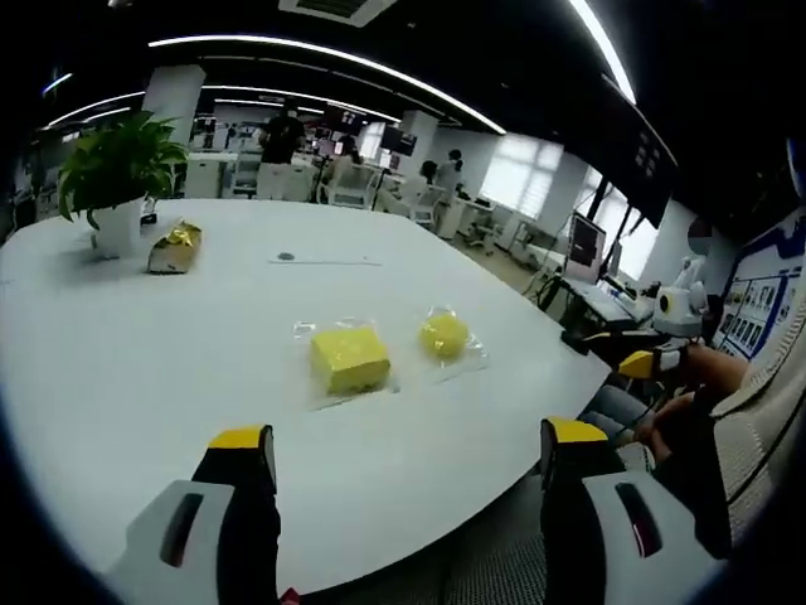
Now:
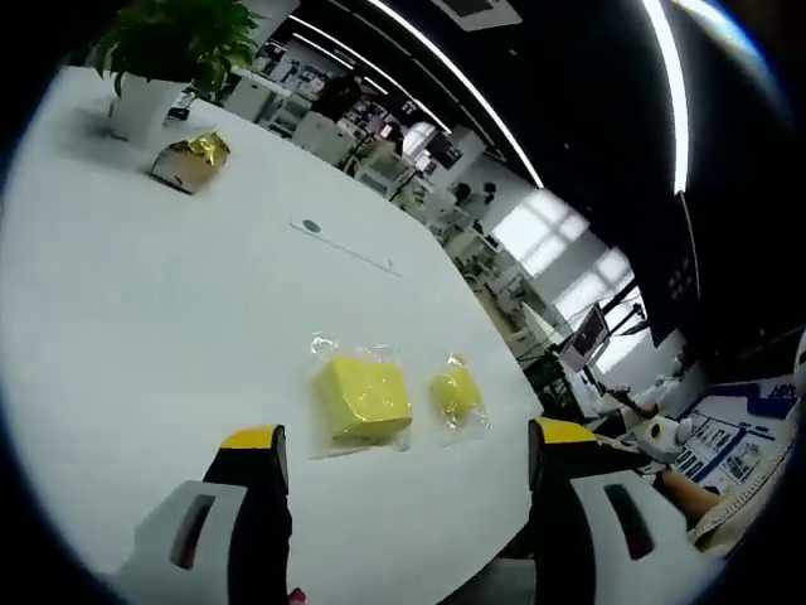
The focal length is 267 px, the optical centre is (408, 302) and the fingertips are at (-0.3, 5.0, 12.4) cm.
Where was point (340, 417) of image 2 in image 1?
[327, 374]
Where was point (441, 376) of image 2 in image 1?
[423, 325]
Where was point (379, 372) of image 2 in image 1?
[354, 335]
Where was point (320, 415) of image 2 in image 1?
[314, 377]
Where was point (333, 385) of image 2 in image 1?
[317, 354]
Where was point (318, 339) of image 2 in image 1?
[297, 326]
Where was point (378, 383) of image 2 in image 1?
[353, 342]
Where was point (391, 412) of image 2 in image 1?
[365, 358]
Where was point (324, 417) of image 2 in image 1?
[317, 378]
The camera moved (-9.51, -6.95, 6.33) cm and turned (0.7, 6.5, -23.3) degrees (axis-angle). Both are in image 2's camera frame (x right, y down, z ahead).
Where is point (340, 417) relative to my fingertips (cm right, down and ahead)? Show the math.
In image 1: (327, 374)
Lens distortion: too large to triangulate
Depth by eye ≈ 22.4 cm
Right of the camera ≈ -6.2 cm
Down from the camera ≈ 10.6 cm
Offset = (right, down, depth) − fingertips = (-6.2, 10.6, 22.4) − (-0.3, 5.0, 12.4) = (-5.9, 5.6, 10.0) cm
Between the fingers? no
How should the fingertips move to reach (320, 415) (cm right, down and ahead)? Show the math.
In image 1: (314, 377)
Lens distortion: too large to triangulate
Depth by eye ≈ 23.6 cm
Right of the camera ≈ -8.6 cm
Down from the camera ≈ 11.1 cm
Offset = (right, down, depth) − fingertips = (-8.6, 11.1, 23.6) − (-0.3, 5.0, 12.4) = (-8.3, 6.1, 11.2) cm
Between the fingers? no
